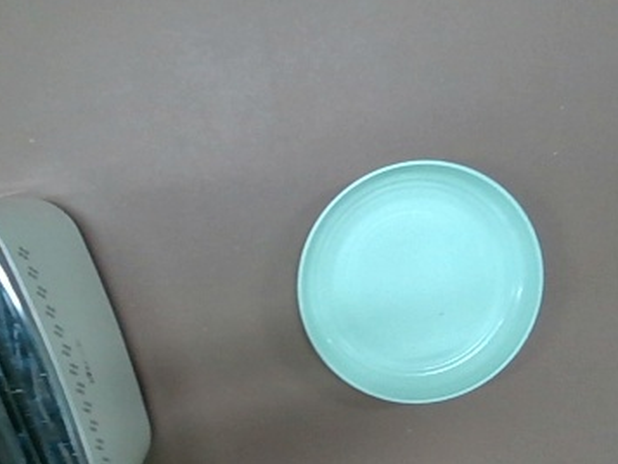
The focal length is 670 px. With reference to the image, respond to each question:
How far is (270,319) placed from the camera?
566 mm

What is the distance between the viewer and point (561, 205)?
1.880ft

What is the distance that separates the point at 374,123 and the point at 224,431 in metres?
0.290

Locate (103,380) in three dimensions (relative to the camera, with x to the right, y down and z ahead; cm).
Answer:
(-14.6, 10.4, 45.9)

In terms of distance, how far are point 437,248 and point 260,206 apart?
0.150 meters

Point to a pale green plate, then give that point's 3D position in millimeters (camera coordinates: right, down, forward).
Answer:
[421,281], at (93, 42, 565)

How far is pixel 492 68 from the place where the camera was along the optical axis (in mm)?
562

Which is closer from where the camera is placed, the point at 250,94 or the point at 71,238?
the point at 71,238

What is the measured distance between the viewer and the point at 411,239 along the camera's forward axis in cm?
56.2

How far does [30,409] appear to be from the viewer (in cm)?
37.8

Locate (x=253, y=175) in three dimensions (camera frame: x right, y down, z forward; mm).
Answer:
(-46, -45, 557)

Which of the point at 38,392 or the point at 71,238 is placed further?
the point at 71,238

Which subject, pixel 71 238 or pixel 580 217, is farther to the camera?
pixel 580 217

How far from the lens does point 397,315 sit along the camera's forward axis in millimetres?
566

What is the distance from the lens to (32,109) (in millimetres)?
543

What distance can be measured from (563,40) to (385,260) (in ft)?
0.731

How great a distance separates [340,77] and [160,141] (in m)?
0.153

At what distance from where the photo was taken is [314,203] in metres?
0.561

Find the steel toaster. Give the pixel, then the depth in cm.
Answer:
(75,374), 41.2 cm
